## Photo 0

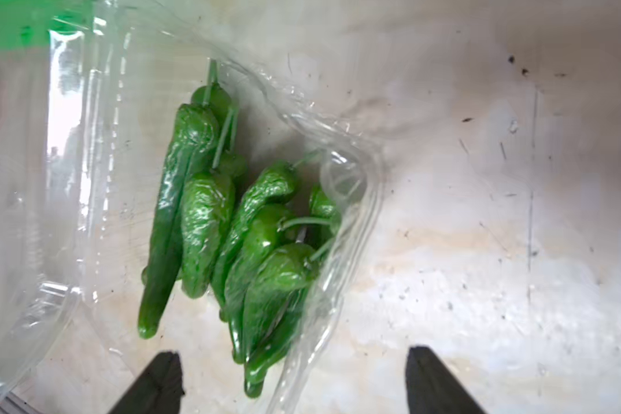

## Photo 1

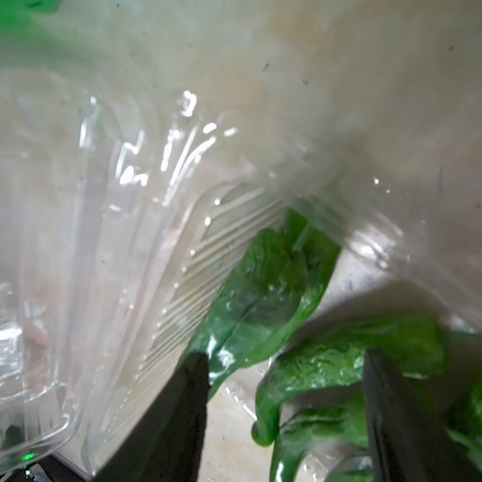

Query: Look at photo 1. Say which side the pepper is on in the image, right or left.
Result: right
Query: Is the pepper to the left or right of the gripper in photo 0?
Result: left
